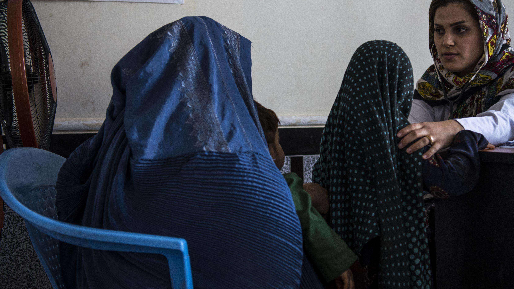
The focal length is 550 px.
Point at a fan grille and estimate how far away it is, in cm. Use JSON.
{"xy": [33, 77], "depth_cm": 143.2}
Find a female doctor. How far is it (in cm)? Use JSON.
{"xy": [471, 75], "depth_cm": 178.2}
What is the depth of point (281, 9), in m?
2.060
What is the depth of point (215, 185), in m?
1.005
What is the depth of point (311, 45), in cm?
209.5
